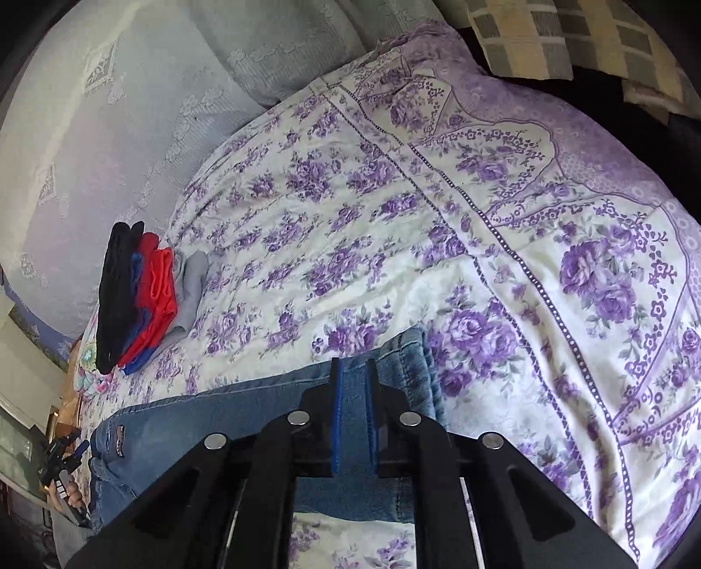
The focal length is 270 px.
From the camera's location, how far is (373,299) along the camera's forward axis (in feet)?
0.71

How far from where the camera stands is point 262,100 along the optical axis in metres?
0.43

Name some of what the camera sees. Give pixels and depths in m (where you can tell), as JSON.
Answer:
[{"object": "checked cushion", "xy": [569, 34]}, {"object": "purple-flowered cover", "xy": [350, 218], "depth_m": 0.316}, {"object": "leg", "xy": [407, 363], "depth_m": 0.154}]

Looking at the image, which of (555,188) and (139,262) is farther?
(139,262)

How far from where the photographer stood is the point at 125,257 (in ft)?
0.99

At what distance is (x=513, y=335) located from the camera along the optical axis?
5.59 inches

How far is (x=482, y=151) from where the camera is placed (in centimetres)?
25.7

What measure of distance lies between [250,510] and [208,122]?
0.64 metres

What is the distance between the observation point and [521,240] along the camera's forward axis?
173 millimetres

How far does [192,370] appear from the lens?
29.3 cm

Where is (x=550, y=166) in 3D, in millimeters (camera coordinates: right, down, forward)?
(198, -132, 192)

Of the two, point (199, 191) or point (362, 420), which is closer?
point (362, 420)

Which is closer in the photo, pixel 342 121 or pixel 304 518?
pixel 304 518

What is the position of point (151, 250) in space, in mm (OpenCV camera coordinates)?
(-347, -85, 368)

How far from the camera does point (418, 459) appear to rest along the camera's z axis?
0.200ft

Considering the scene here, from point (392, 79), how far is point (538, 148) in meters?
0.26

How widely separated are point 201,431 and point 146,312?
0.824 feet

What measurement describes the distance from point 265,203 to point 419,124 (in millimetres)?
286
